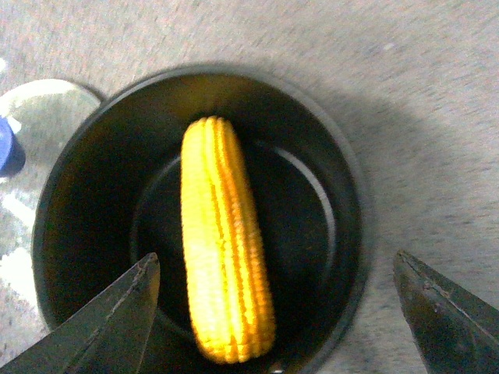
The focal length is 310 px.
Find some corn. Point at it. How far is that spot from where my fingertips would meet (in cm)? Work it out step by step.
Where the fingertips would meet: pixel (274, 260), depth ≈ 10.0 cm
Corn: pixel (231, 309), depth ≈ 17.5 cm
Forward = object depth − fingertip depth = 17.5 − 10.0 = 7.5 cm
Right of the fingertips ≈ -1.8 cm
Down from the fingertips ≈ 4.5 cm
Total distance = √(forward² + right² + down²) = √(7.5² + (-1.8)² + 4.5²) = 8.9 cm
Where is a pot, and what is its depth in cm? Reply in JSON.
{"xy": [324, 273], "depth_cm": 20.4}
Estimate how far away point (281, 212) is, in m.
0.218
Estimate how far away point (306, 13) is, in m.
0.253
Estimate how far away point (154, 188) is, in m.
0.244
